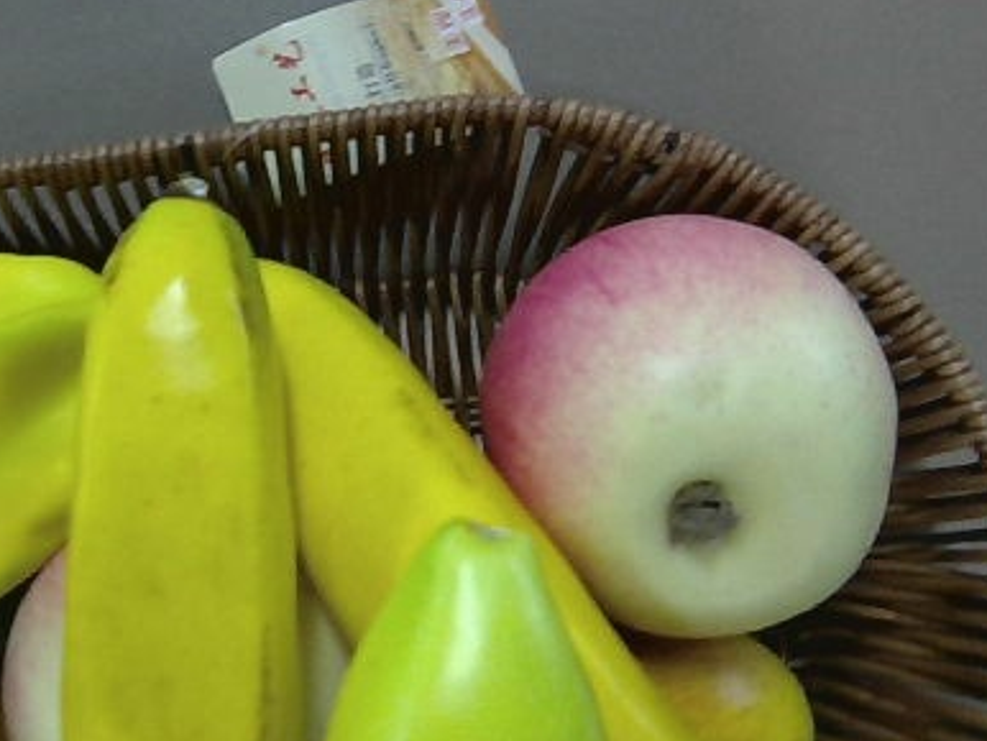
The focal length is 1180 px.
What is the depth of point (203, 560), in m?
0.193
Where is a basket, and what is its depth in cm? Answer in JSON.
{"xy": [425, 205], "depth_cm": 27.7}
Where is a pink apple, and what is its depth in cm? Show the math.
Position in the image: (689, 392)
Edge pixels: (573, 248), (833, 590)
Apparent span = √((833 − 573)² + (590 − 248)²) = 430 px
True span ≈ 8.0 cm
Depth = focal length × true span ÷ apparent span = 1180 × 8.0 ÷ 430 = 22.0 cm
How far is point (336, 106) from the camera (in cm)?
29.4
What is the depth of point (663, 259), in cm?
22.3
